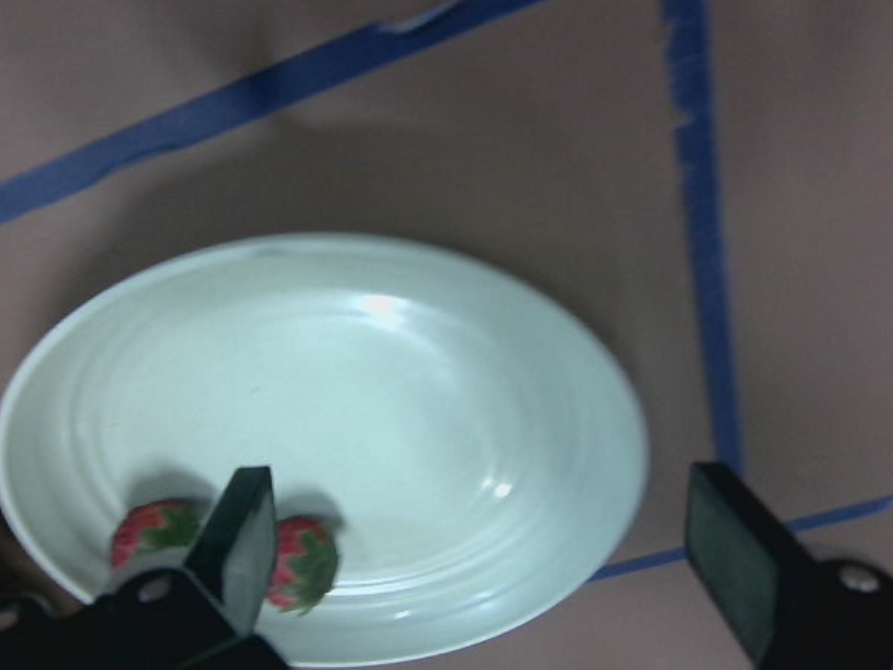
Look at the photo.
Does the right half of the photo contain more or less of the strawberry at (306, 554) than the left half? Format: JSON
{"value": "less"}
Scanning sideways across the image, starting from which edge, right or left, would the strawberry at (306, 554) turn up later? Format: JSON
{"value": "right"}
